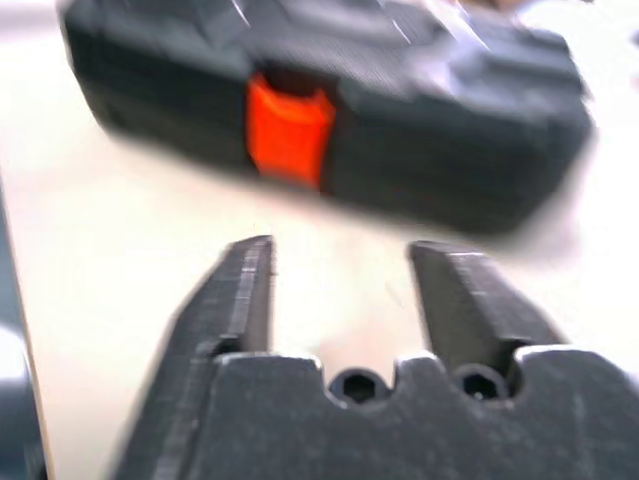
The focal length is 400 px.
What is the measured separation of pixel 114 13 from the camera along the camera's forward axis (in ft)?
0.53

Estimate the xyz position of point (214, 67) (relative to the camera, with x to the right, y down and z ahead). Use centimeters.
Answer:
(-3.9, -6.4, 14.8)

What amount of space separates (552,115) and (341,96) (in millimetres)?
71

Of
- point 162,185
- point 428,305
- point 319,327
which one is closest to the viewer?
point 428,305

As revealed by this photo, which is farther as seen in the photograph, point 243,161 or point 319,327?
point 243,161

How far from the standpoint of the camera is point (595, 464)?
0.05 metres

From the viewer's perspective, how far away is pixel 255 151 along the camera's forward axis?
0.16 m

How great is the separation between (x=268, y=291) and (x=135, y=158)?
124 mm

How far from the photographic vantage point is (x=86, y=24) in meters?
0.16

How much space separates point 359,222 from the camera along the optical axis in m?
0.17

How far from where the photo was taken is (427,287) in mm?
91

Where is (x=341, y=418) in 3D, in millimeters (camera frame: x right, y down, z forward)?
(3, 22, 50)

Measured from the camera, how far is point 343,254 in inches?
6.02

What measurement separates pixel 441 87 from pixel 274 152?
65 millimetres

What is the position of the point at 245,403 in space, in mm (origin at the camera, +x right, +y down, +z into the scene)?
(-10, 21, 52)

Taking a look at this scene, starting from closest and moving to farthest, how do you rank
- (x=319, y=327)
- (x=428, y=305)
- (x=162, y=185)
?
1. (x=428, y=305)
2. (x=319, y=327)
3. (x=162, y=185)

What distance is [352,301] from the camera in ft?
0.45

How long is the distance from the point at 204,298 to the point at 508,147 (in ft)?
0.38

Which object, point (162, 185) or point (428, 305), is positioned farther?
point (162, 185)

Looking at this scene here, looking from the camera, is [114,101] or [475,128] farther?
[114,101]

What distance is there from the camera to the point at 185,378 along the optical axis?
61 millimetres

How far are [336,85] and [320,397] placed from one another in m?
0.12

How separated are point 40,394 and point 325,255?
3.79 inches
